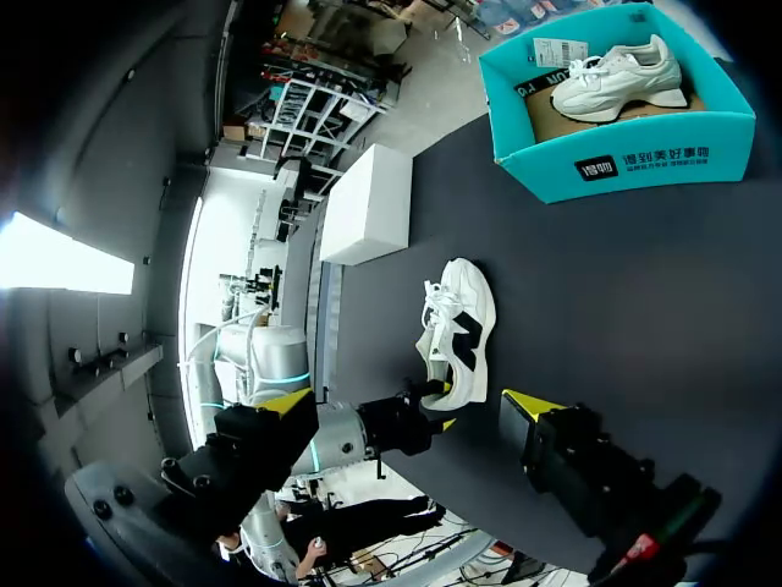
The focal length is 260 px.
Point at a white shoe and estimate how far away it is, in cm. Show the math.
Position in the image: (457, 317)
Opposite edges: (446, 409), (465, 259)
Span in the image = √((465 − 446)² + (409 − 259)²) = 151 px
Physical span ≈ 27.9 cm
Distance = focal length × physical span / span in the image = 260 × 27.9 / 151 = 48.0 cm
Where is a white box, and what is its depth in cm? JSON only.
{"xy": [368, 213], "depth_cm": 62.6}
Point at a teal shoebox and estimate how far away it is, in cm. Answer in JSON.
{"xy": [535, 162], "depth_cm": 27.1}
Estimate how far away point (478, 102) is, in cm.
149.1
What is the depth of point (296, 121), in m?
2.823
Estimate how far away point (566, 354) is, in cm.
34.3
